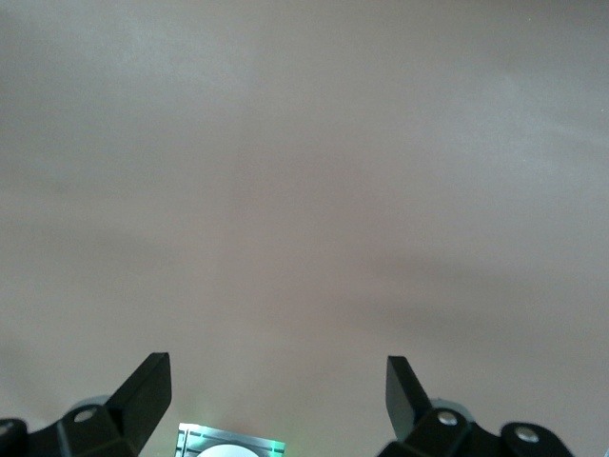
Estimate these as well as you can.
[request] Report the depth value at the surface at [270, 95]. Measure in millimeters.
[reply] 531 millimeters
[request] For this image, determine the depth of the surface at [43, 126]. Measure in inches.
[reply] 21.5 inches
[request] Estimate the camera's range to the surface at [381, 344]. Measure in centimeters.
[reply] 61.7 centimeters
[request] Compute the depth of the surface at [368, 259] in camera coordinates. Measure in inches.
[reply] 23.0 inches
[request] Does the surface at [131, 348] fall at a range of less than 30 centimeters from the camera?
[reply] no
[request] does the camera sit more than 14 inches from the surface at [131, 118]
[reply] yes
